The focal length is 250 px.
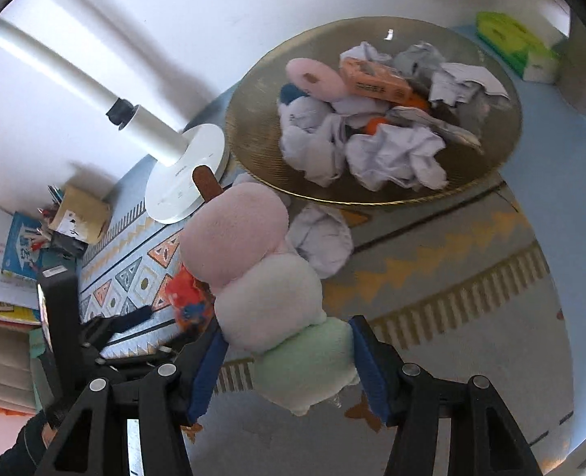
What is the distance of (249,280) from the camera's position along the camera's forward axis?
10.4 centimetres

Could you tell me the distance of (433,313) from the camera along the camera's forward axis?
16.6 centimetres

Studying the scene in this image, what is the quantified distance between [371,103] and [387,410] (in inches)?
8.81

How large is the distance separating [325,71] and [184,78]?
23.6 centimetres

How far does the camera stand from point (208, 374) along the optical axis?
0.077 m

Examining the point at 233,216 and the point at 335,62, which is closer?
the point at 233,216

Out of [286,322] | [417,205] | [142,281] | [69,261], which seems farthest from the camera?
[69,261]

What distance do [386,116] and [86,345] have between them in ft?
1.175

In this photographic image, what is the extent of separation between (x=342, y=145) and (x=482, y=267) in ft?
0.511

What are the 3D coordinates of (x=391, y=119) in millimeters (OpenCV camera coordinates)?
(84, -101, 185)

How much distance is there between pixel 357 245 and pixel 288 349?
0.435ft

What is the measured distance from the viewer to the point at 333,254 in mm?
189

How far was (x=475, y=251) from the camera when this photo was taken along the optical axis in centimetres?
16.7

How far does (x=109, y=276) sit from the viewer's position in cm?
35.6

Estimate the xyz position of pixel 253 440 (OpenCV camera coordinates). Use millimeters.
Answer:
(-37, 193, 179)

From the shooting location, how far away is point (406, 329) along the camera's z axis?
170mm

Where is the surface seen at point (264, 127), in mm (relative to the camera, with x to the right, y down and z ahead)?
(-28, -113, 236)

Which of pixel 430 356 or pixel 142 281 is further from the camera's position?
pixel 142 281

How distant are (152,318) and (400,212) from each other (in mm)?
316

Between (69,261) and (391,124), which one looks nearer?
(391,124)

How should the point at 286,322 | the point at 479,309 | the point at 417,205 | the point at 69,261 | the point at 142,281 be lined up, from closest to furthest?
the point at 286,322 → the point at 479,309 → the point at 417,205 → the point at 142,281 → the point at 69,261

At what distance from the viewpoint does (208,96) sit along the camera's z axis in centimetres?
33.3

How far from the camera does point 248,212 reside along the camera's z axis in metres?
0.109
